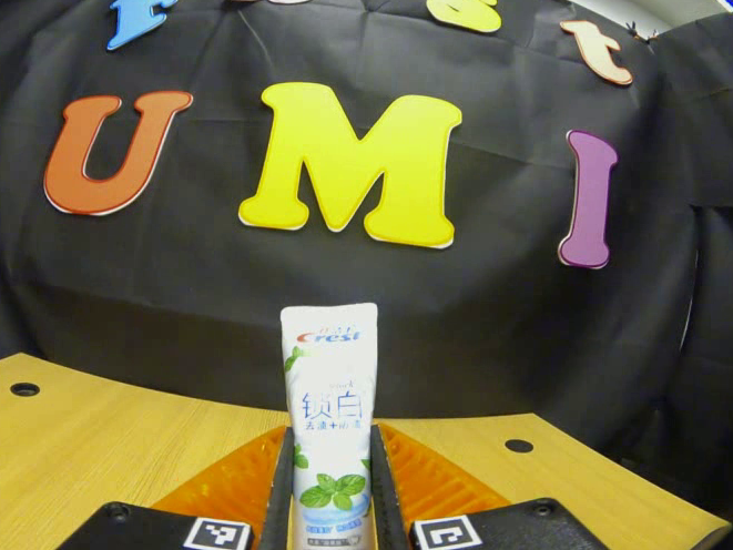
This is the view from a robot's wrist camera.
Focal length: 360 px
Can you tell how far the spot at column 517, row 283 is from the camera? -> 58.6 cm.
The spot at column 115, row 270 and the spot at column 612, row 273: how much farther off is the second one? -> 12.5 cm.
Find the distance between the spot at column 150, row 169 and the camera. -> 49.2 cm.
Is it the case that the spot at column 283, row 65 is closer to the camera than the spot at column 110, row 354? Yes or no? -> No.
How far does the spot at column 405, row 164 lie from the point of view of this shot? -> 56.1 cm.
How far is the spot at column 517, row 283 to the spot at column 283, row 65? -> 61.3 cm.
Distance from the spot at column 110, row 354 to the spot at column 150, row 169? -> 36.3 cm.
